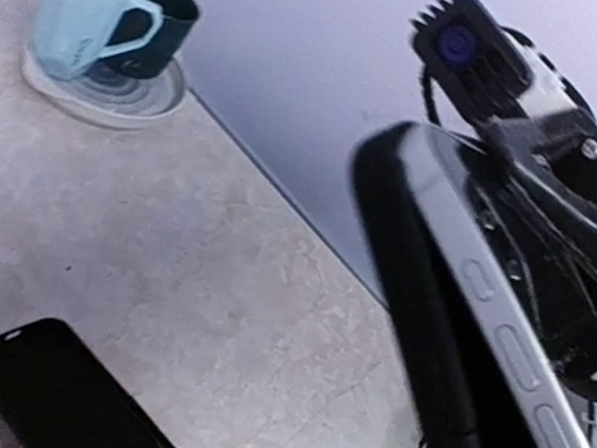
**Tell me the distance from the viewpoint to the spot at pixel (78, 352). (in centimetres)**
34.1

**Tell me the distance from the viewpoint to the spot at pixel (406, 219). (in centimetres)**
9.6

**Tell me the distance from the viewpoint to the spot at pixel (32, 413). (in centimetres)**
29.6

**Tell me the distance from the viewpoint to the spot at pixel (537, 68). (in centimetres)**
21.1

